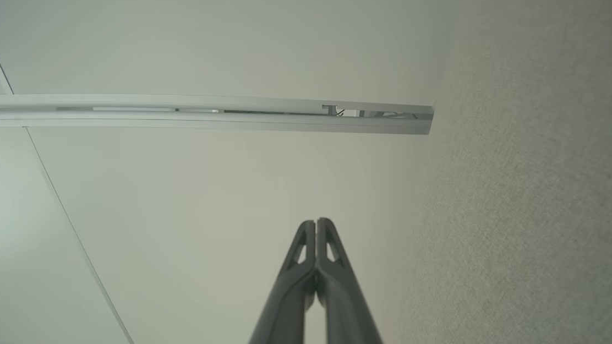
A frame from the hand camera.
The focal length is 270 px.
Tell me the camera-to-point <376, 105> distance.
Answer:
55.9 cm
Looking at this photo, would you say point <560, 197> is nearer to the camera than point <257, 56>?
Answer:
Yes
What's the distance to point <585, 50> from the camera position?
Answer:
13.3 cm
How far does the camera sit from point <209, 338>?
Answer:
90.9 cm
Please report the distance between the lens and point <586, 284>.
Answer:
12.3 cm
